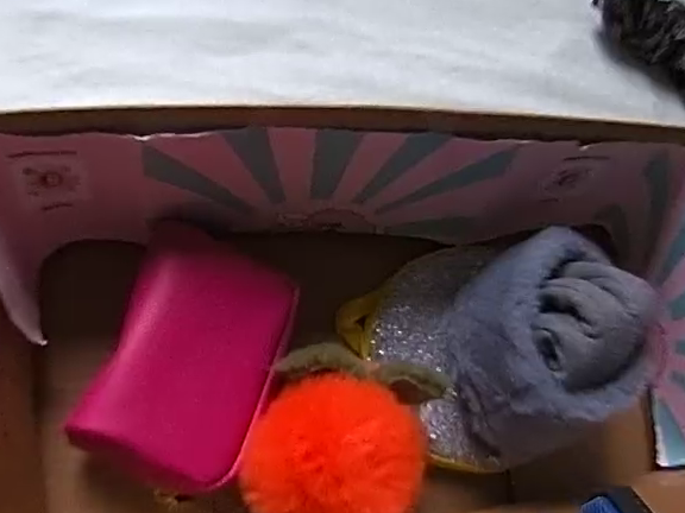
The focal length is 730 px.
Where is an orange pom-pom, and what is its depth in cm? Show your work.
Pixel: (332, 457)
Edges: (242, 461), (425, 461)
Size in the image = 425 - 242 = 183 px
Real size: about 6.7 cm
Distance from the camera = focal length * real size / size in the image = 730 * 6.7 / 183 = 26.7 cm
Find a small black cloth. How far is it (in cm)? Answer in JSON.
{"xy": [649, 29], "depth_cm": 37.9}
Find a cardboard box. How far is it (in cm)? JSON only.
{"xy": [332, 195], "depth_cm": 29.1}
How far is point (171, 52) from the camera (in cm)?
36.2
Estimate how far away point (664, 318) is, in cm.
30.5
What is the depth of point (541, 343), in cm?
25.1
